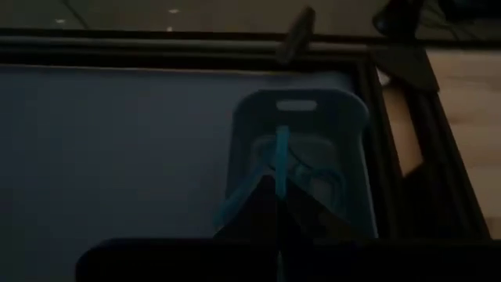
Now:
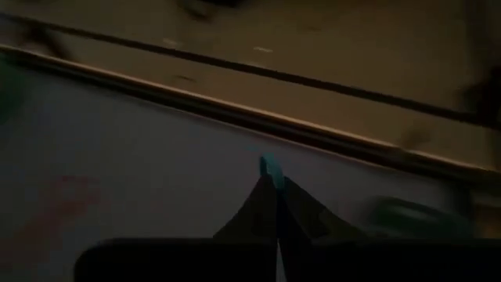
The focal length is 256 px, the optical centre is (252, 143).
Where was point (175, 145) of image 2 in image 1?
[17, 111]
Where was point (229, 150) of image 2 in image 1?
[92, 99]
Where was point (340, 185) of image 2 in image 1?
[232, 104]
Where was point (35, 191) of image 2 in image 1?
out of view
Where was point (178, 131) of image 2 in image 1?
[19, 93]
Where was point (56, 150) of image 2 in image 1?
out of view
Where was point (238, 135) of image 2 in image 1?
[102, 80]
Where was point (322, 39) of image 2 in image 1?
out of view
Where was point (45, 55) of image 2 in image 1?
out of view
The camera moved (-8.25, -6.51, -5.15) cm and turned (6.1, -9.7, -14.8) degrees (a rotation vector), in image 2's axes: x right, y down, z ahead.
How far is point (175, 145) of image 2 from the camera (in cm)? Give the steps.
In image 1: (17, 111)
Lens distortion: small
Without the rotation = (17, 111) rotated by (-6.1, 9.7, 14.8) degrees = (99, 95)
Parallax in x = 99 - 175 = -76 px
Pixels from centre = 99 - 252 = -153 px
Depth = (focal length · move right - pixels from centre · move ahead) / parallax = (256 · (-8.25) - (-153) · (-5.15)) / (-76) = (-2112 - 787.95) / (-76) = -2899.95 / (-76) = 38.2 cm
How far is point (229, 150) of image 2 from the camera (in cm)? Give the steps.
In image 1: (92, 99)
Lens distortion: small
Without the rotation = (92, 99) rotated by (-6.1, 9.7, 14.8) degrees = (160, 99)
Parallax in x = 160 - 229 = -69 px
Pixels from centre = 160 - 252 = -92 px
Depth = (focal length · move right - pixels from centre · move ahead) / parallax = (256 · (-8.25) - (-92) · (-5.15)) / (-69) = (-2112 - 473.8) / (-69) = -2585.8 / (-69) = 37.5 cm
